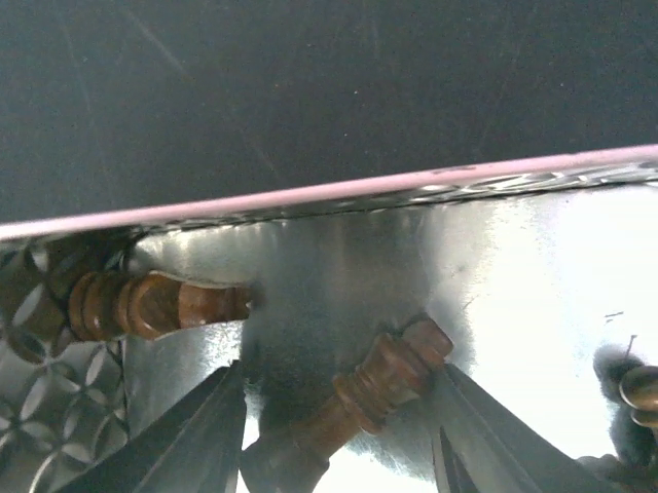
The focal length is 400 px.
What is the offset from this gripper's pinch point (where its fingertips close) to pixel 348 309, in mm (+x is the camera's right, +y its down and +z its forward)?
(3, -18, 6)

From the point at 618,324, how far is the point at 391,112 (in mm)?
75

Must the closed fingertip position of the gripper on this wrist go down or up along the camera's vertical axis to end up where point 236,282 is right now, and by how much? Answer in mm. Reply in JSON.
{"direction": "up", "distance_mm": 24}

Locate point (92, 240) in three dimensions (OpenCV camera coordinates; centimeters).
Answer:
(-5.2, -0.2, 8.9)

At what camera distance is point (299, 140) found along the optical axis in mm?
103

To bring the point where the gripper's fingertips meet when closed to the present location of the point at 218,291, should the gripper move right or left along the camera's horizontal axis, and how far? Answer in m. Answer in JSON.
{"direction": "left", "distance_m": 0.026}

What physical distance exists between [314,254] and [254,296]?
19 mm

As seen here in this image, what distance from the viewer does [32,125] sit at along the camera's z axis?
0.361ft

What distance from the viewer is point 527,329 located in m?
0.097

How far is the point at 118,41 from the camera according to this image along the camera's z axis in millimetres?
107

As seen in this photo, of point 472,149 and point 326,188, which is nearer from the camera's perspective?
point 326,188

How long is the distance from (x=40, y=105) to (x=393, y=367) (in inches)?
4.58

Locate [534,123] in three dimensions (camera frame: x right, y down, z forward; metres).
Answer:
(0.051, -0.030, 0.097)

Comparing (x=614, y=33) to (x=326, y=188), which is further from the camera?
(x=614, y=33)

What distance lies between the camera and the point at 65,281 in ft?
0.281

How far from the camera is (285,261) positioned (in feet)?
0.338

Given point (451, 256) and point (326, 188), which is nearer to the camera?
point (326, 188)

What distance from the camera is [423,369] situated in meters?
0.090

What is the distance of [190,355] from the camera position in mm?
106

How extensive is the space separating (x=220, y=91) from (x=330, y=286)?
0.058 metres

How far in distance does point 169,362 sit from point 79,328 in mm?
26

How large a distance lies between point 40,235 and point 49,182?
0.197 feet

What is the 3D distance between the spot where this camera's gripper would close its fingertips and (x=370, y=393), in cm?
0.8

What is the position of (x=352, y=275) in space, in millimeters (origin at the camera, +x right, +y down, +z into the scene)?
(7, 7, 101)

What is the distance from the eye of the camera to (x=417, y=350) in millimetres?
91
